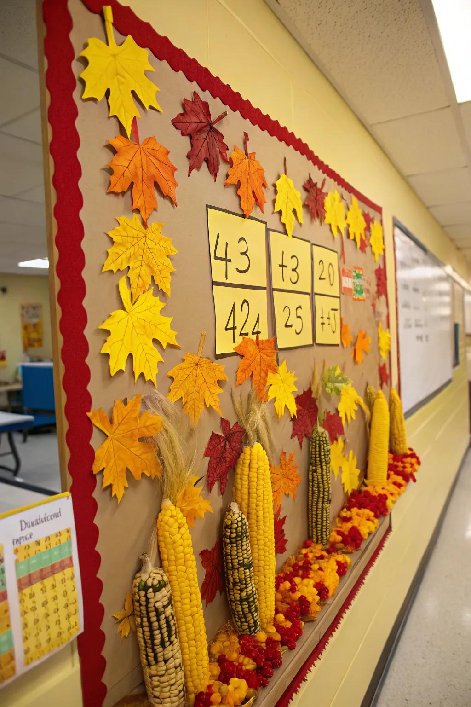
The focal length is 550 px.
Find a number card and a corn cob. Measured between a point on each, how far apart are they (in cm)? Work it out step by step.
Number card: pixel (238, 277), depth ≈ 76.2 cm
Corn cob: pixel (258, 522), depth ≈ 73.2 cm
Offset in the image plane ≈ 33.3 cm
Depth offset = 76.2 - 73.2 = 3.0 cm
Straight-line distance = √(offset in the image plane² + depth offset²) = √(33.3² + 3.0²) = 33.4 cm
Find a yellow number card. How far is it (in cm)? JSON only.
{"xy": [291, 290], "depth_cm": 90.4}
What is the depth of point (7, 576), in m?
0.49
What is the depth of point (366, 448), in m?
1.29
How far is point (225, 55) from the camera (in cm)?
76.1
